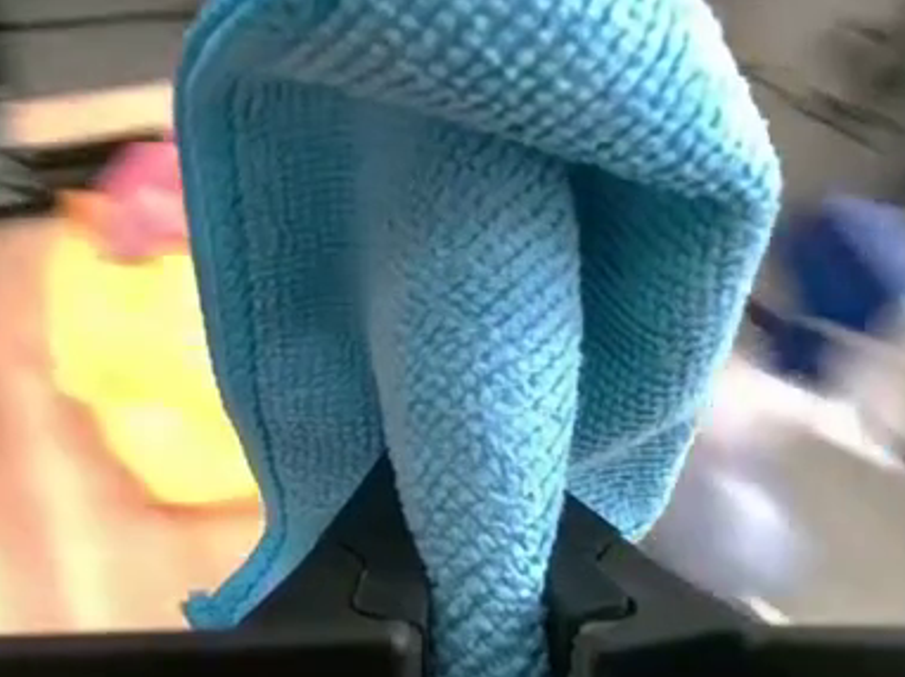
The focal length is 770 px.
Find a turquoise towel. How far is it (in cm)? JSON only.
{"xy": [479, 164], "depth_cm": 7.9}
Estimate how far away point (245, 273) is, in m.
0.108
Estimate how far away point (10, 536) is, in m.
0.432
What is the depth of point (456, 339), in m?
0.080
